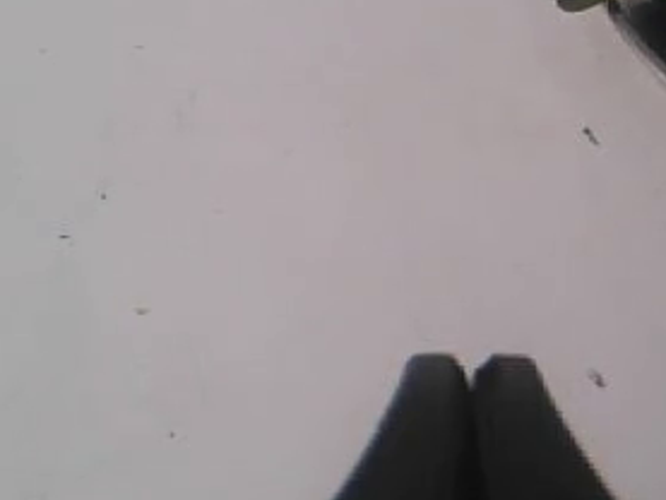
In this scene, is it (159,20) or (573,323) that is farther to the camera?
(159,20)

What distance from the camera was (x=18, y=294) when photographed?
0.32m

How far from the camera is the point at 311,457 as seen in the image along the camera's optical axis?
0.27 metres

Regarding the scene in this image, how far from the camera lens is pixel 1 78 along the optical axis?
0.38 m

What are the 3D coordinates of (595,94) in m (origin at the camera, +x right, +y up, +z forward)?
(0.073, 0.043, 0.322)

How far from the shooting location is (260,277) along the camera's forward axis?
0.30 m

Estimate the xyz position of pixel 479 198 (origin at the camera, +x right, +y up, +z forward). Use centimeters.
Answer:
(3.8, 1.3, 30.6)

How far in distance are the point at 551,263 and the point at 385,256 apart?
0.04m

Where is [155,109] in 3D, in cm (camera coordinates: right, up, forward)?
(-5.2, 4.2, 35.3)

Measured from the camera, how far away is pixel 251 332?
0.962 feet

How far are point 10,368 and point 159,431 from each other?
4.5cm

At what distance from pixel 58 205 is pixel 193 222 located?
4.0cm

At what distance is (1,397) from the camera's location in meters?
0.30

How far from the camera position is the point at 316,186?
0.32 m

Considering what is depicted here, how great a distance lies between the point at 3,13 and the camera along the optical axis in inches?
15.71

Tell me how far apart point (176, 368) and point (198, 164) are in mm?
68

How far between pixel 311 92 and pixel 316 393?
0.338 ft

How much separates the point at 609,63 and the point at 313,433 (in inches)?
5.42

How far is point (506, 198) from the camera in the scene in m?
0.30
